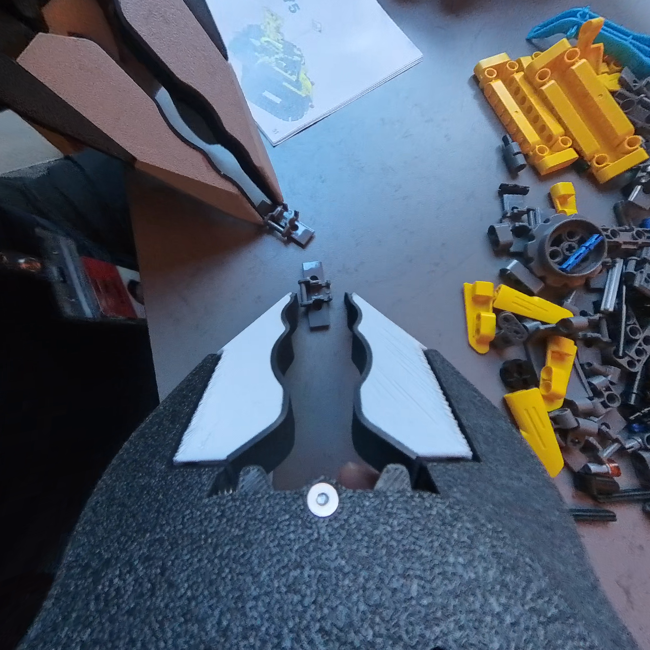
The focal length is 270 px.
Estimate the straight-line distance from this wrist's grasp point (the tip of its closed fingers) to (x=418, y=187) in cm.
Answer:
9.5

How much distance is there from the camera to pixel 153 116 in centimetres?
11.7

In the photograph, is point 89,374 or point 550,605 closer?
point 550,605

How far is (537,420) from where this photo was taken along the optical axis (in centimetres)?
13.1

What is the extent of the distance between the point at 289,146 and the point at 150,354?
190mm

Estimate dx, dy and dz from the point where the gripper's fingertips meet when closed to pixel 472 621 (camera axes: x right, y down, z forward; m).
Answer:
(0.021, 0.056, -0.114)

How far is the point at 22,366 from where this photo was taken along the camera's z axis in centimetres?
16.3

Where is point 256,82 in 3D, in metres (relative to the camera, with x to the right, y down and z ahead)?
(-0.046, -0.165, 0.185)

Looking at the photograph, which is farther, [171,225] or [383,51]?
[383,51]

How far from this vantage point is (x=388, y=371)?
87 mm

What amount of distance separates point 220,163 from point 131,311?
125mm

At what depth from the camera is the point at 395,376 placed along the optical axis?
0.085 meters

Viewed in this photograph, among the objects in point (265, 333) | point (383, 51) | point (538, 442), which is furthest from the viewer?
point (383, 51)

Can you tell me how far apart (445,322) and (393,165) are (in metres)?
0.106

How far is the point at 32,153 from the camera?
1.066 metres

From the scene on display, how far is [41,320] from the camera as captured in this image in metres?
0.176

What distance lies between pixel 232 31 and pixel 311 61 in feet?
0.201

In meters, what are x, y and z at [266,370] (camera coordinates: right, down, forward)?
(-0.019, 0.015, 0.087)

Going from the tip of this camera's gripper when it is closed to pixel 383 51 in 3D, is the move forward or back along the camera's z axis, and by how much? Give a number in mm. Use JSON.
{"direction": "forward", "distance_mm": 38}

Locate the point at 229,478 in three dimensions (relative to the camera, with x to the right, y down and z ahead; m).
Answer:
(-0.022, 0.035, 0.063)

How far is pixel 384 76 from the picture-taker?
0.615 feet

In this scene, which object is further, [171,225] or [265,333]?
[171,225]

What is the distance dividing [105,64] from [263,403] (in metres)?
0.144

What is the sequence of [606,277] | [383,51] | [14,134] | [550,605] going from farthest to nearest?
[14,134]
[383,51]
[606,277]
[550,605]

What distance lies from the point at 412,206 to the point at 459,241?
3.6cm

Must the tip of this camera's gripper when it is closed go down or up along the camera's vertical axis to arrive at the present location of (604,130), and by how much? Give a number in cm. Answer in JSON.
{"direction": "up", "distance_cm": 10.5}

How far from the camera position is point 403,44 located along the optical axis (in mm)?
193
